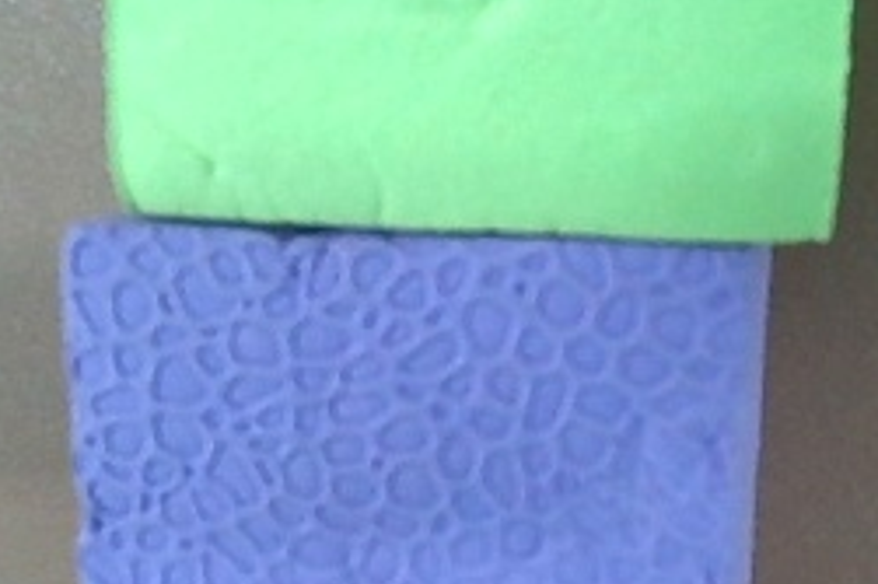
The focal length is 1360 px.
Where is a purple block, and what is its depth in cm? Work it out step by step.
Position in the image: (414, 487)
Edge pixels: (82, 540), (746, 571)
Apparent span = √((746 − 82)² + (571 − 540)²) = 665 px
True span ≈ 5.8 cm
Distance = focal length × true span ÷ apparent span = 1360 × 5.8 ÷ 665 = 11.9 cm
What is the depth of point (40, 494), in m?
0.19
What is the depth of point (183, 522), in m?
0.12
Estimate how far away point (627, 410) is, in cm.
10.9
